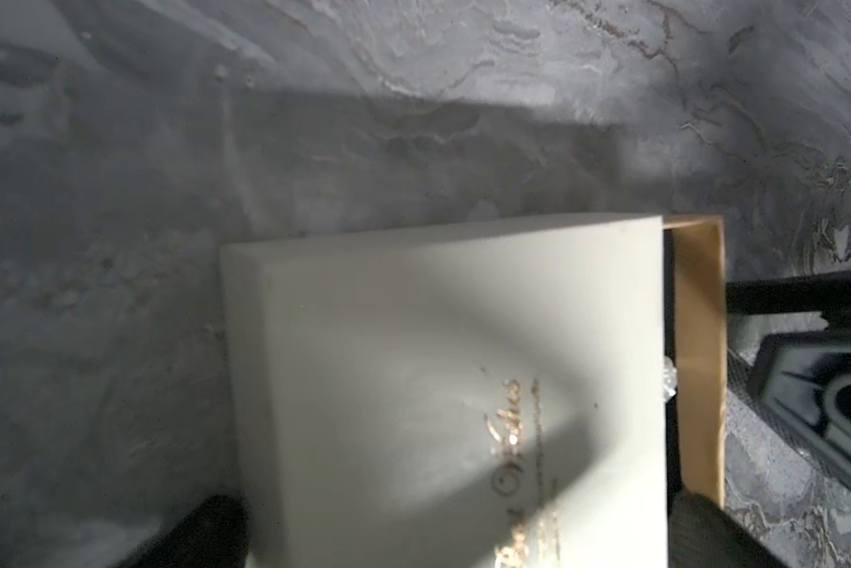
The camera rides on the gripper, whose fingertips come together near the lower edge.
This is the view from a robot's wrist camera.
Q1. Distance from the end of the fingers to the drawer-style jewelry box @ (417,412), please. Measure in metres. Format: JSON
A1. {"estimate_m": 0.029}

